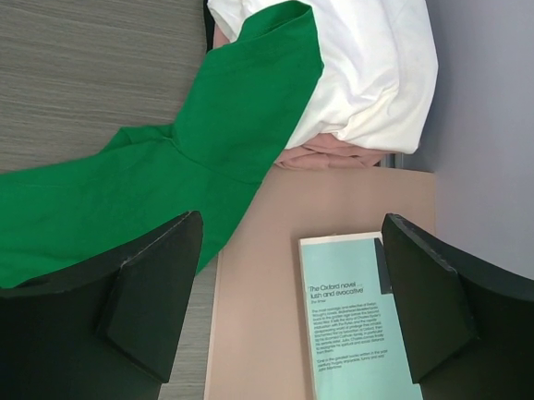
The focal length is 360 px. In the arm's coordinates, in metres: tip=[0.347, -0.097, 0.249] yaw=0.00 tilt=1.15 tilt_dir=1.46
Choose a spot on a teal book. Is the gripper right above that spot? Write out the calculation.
Teal book: pixel (358, 356)
Where the gripper would land: (235, 252)
Offset right in the image ~ 0.116 m
Offset up in the image ~ -0.095 m
Image right, in the arm's axes = (cos(yaw), sin(yaw)) = (cos(0.00), sin(0.00)) = (1.000, 0.000)
Image up, in the arm's axes = (-sin(yaw), cos(yaw)) = (0.000, 1.000)
Move = offset right * image right + offset up * image up = 0.116 * (1.000, 0.000) + (-0.095) * (0.000, 1.000) = (0.116, -0.095) m
Goal = tip + move = (0.347, -0.097) + (0.116, -0.095) = (0.463, -0.192) m
Length of the move = sqrt(0.116**2 + (-0.095)**2) = 0.150 m
Lined up (within 0.02 m)? 0.150 >= 0.02, so no
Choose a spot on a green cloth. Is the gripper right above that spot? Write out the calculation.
Green cloth: pixel (70, 211)
Where the gripper would land: (235, 252)
Offset right in the image ~ -0.151 m
Offset up in the image ~ 0.032 m
Image right, in the arm's axes = (cos(yaw), sin(yaw)) = (cos(0.00), sin(0.00)) = (1.000, 0.000)
Image up, in the arm's axes = (-sin(yaw), cos(yaw)) = (0.000, 1.000)
Move = offset right * image right + offset up * image up = -0.151 * (1.000, 0.000) + 0.032 * (0.000, 1.000) = (-0.151, 0.032) m
Goal = tip + move = (0.347, -0.097) + (-0.151, 0.032) = (0.196, -0.065) m
Length of the move = sqrt((-0.151)**2 + 0.032**2) = 0.154 m
Lined up (within 0.02 m)? 0.154 >= 0.02, so no
